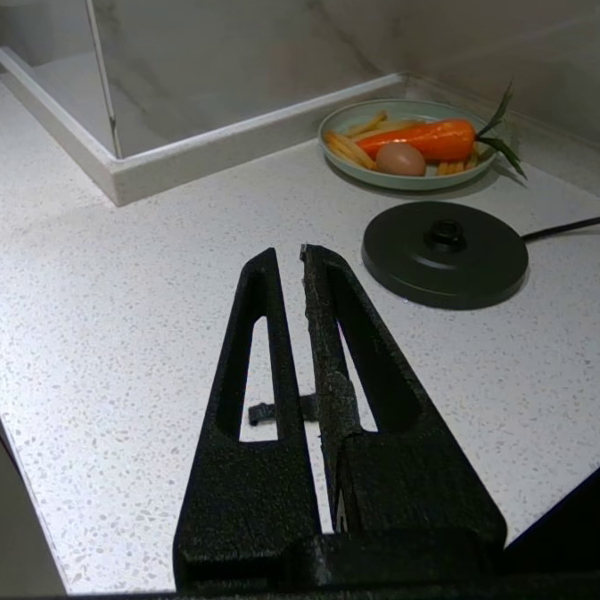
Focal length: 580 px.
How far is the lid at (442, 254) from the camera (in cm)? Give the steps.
True size ≈ 13.7 cm
Edges: (362, 246), (527, 264)
Apparent size = √((527 − 362)² + (264 − 246)²) = 166 px
Depth = focal length × true size ÷ apparent size = 580 × 13.7 ÷ 166 = 47.9 cm
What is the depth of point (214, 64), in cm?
59.8
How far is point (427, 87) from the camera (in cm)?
72.0
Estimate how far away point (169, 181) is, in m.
0.623
